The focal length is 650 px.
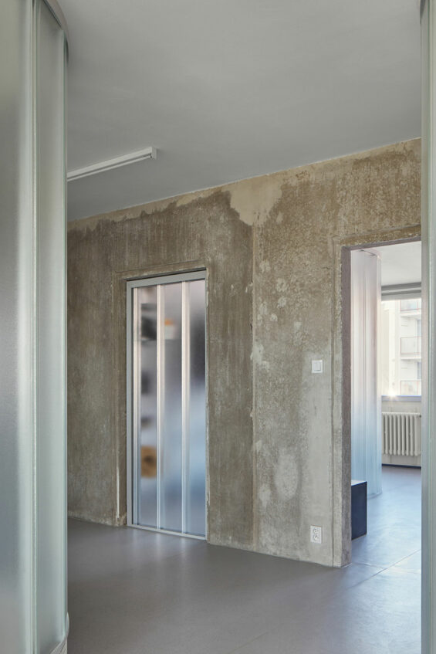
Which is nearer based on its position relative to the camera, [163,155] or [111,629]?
[111,629]

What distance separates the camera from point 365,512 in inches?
222

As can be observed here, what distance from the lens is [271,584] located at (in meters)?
4.25

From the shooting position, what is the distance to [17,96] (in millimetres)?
2607

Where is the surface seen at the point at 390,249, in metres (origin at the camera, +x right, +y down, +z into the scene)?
(2.09, -0.94, 7.74)

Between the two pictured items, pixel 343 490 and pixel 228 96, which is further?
pixel 343 490

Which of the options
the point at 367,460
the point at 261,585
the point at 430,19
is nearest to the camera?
the point at 430,19

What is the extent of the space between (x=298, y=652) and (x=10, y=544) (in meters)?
1.60

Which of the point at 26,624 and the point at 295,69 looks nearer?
the point at 26,624

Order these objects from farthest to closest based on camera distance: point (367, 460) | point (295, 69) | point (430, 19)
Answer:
point (367, 460)
point (295, 69)
point (430, 19)

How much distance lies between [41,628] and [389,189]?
3.43m

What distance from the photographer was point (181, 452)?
575 centimetres

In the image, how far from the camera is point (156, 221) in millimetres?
5906

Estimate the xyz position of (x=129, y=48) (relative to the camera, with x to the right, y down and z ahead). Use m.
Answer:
(-0.43, -1.37, 3.23)

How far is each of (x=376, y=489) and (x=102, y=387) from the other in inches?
140

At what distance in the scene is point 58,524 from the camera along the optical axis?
9.39ft

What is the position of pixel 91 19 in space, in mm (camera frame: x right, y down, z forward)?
(-569, -1386, 2982)

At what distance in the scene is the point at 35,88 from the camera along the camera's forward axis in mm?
2724

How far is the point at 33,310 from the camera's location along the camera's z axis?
2.67 metres

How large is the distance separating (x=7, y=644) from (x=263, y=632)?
1.51 meters

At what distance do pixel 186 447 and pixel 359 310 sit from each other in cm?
290

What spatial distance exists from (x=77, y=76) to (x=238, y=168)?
1.75 meters

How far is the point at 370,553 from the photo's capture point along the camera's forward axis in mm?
4993
